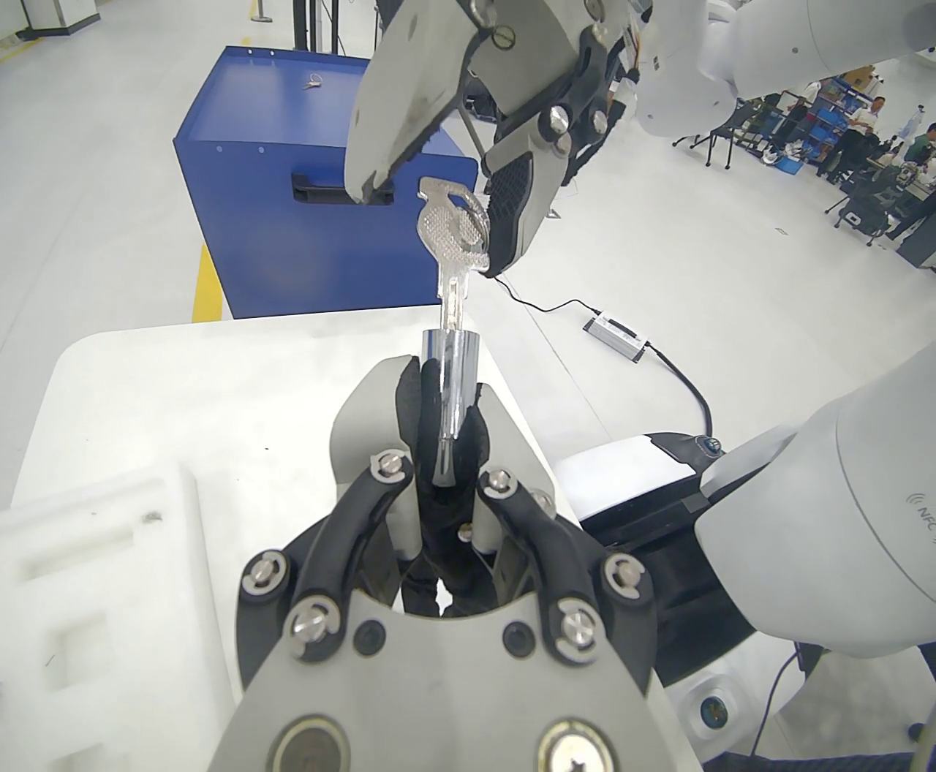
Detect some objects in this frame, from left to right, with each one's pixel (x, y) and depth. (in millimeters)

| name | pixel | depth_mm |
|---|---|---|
| blue metal cabinet | [259, 148] | 434 |
| silver power adapter | [608, 330] | 1646 |

